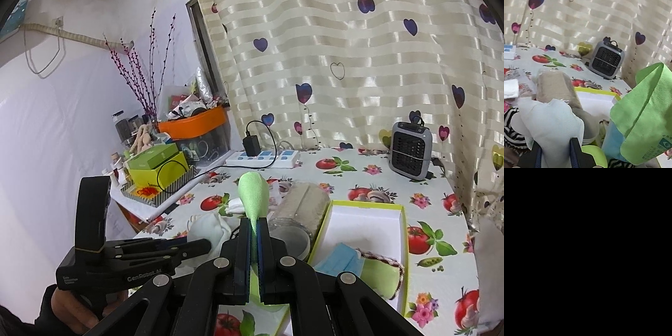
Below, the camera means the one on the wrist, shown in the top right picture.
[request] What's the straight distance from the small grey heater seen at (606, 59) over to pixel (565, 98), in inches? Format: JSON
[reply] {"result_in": 13.4}
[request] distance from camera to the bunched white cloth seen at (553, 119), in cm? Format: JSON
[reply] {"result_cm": 11.2}
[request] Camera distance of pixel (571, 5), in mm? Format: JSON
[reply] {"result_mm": 509}
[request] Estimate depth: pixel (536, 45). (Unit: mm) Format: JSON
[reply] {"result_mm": 583}
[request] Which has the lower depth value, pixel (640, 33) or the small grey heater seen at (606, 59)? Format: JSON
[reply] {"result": "small grey heater seen at (606, 59)"}
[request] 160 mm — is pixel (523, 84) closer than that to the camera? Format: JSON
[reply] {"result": false}
